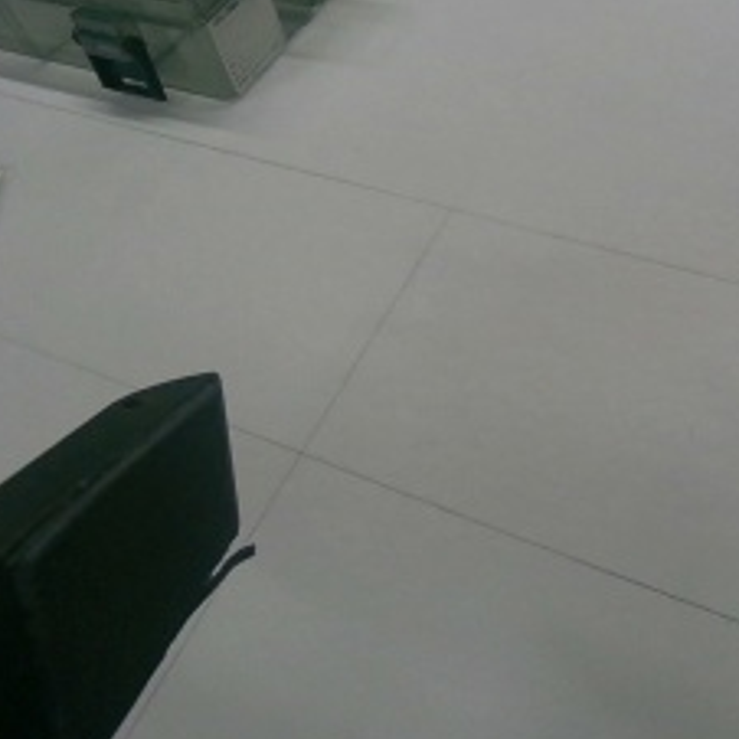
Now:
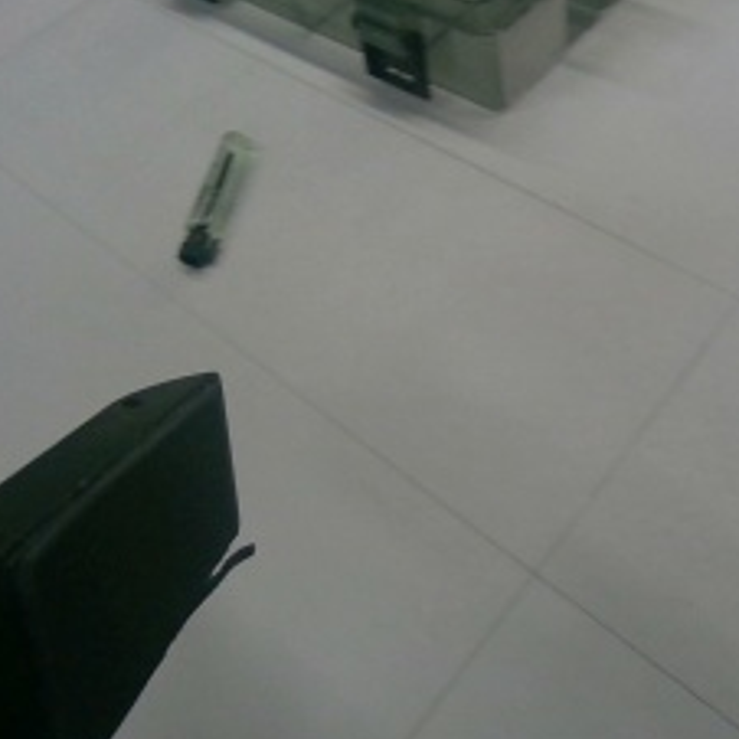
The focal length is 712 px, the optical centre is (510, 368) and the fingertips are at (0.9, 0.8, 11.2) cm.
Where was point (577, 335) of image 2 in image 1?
[318, 263]
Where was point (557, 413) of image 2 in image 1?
[307, 326]
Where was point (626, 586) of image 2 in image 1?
[380, 444]
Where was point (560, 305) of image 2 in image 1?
[301, 244]
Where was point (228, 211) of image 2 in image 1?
out of view
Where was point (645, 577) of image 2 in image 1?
[395, 433]
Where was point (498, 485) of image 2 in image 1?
[262, 393]
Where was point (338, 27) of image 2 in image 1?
[70, 52]
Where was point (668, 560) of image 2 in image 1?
[413, 416]
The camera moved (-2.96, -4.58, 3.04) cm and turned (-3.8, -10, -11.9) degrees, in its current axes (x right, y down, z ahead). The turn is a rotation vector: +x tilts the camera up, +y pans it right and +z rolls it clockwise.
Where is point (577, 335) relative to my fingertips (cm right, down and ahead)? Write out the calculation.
Same point in image 1: (318, 263)
Lens distortion: small
With the camera's turn undone = (318, 263) rotated by (3.8, 10, 11.9) degrees = (474, 194)
Shift in y = 194 - 335 = -141 px
Pixels from centre = 194 - 368 = -174 px
Depth = (focal length * move down - pixels from centre * move ahead) / shift = (712 * (-4.58) - (-174) * 3.04) / (-141) = (-3260.96 - (-528.96)) / (-141) = -2732 / (-141) = 19.4 cm
Right of the camera = (x - centre x) * depth / focal length = (577 - 510) * 19.4 / 712 = 1.8 cm
Down from the camera = (y - centre y) * depth / focal length = (335 - 368) * 19.4 / 712 = -0.9 cm
Offset = (right, down, depth) - fingertips = (1.8, -0.9, 19.4) - (0.9, 0.8, 11.2) = (0.9, -1.7, 8.2) cm
Between the fingers? no
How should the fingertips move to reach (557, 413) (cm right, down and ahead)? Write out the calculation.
Same point in image 1: (307, 326)
Lens distortion: small
With the camera's turn undone = (307, 326) rotated by (3.8, 10, 11.9) degrees = (452, 253)
Shift in y = 253 - 413 = -160 px
Pixels from centre = 253 - 368 = -115 px
Depth = (focal length * move down - pixels from centre * move ahead) / shift = (712 * (-4.58) - (-115) * 3.04) / (-160) = (-3260.96 - (-349.6)) / (-160) = -2911.36 / (-160) = 18.2 cm
Right of the camera = (x - centre x) * depth / focal length = (557 - 510) * 18.2 / 712 = 1.2 cm
Down from the camera = (y - centre y) * depth / focal length = (413 - 368) * 18.2 / 712 = 1.2 cm
Offset = (right, down, depth) - fingertips = (1.2, 1.2, 18.2) - (0.9, 0.8, 11.2) = (0.3, 0.4, 7.0) cm
Between the fingers? no
